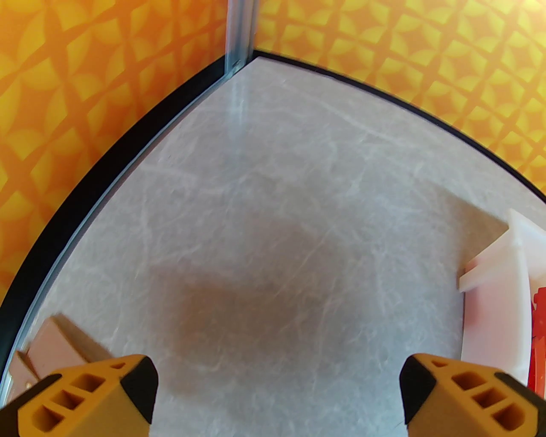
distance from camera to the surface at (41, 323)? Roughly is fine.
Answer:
The surface at (41, 323) sits about 15 centimetres away.
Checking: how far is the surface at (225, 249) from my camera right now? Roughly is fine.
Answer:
That's 20 centimetres.
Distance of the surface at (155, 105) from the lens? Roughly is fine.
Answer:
Roughly 30 centimetres from the viewpoint.
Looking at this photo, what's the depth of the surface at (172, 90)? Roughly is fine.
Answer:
Somewhere near 31 centimetres.
